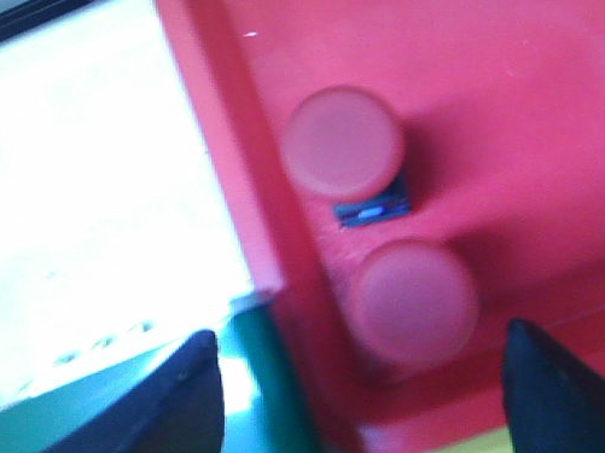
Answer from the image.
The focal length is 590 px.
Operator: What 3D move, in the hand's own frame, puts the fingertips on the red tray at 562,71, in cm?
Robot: Go 8.1 cm right, 3.6 cm up and 15.8 cm forward.
